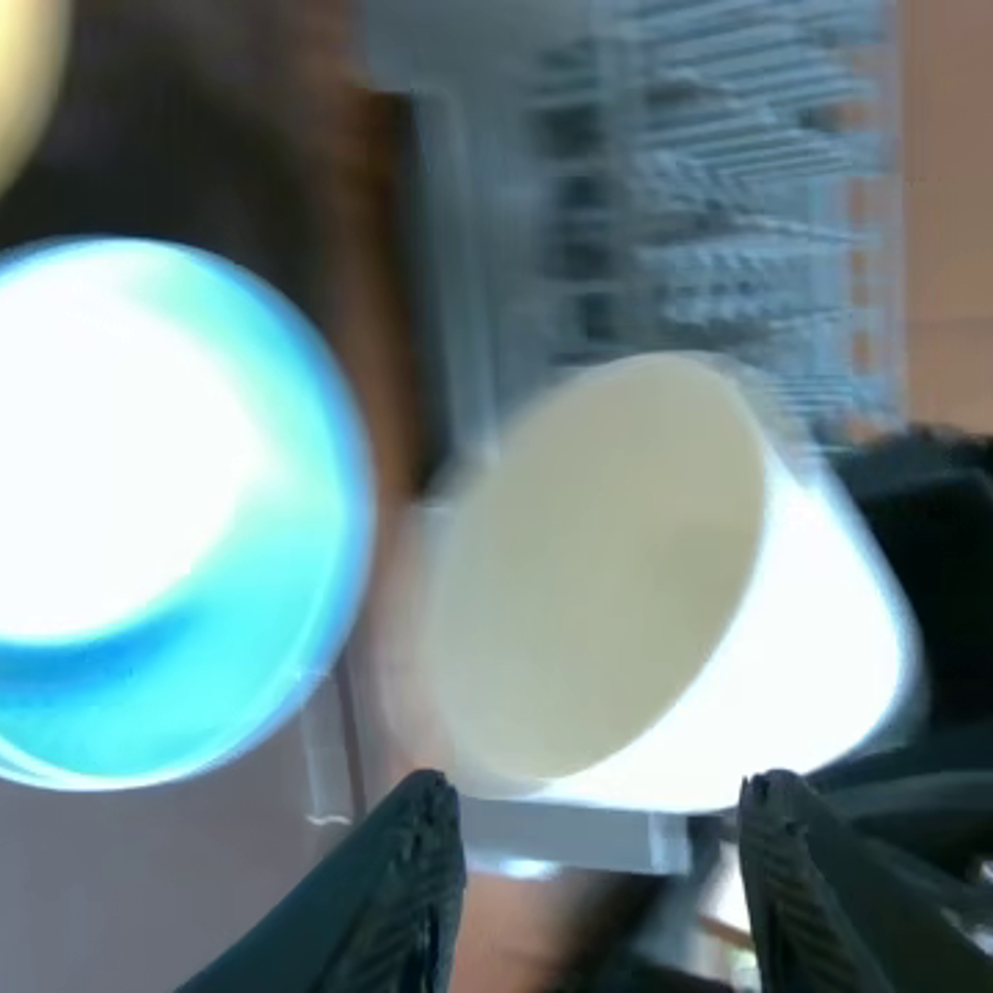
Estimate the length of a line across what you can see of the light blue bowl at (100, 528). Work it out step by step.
Real size: about 11.6 cm
Edge pixels: (102, 241), (102, 787)
Size in the image = 787 - 241 = 546 px
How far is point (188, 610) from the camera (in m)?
0.250
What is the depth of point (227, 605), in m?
0.250
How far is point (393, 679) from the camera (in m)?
0.336
